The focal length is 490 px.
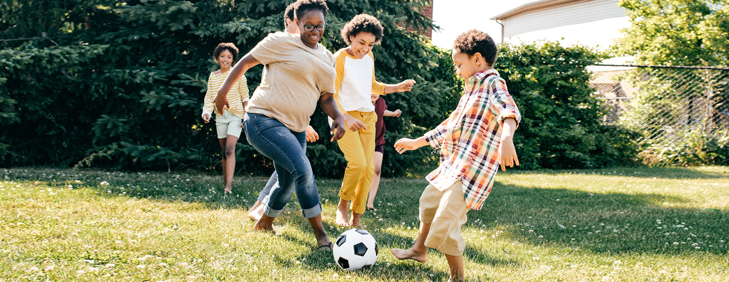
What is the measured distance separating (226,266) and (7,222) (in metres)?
2.14

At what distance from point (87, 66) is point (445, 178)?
755 centimetres

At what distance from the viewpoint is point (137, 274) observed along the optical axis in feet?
9.40

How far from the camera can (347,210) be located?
474 cm

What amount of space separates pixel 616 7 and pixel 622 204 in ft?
63.5

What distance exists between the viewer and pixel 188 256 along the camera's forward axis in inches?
127

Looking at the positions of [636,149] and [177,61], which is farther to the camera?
[636,149]

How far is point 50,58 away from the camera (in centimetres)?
759

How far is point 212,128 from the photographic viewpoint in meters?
8.48

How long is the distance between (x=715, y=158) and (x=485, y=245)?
10.6m

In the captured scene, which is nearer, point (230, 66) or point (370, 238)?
point (370, 238)

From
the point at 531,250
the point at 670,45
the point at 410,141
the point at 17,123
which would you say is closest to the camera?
the point at 410,141

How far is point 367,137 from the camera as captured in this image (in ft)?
14.6

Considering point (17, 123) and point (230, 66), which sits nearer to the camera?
point (230, 66)

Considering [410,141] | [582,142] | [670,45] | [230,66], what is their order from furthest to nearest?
[670,45]
[582,142]
[230,66]
[410,141]

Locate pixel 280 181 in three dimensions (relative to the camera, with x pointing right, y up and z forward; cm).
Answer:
(-63, -31, 367)

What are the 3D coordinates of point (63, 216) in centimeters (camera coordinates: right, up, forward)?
(-259, -65, 418)

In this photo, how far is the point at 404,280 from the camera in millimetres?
2938

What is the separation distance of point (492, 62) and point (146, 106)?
258 inches

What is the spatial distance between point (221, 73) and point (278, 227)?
2.57 meters

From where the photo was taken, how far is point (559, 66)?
37.0ft

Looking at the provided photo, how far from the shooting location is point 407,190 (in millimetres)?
7047

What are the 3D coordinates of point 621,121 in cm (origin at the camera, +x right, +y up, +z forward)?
(630, 49, 1193)
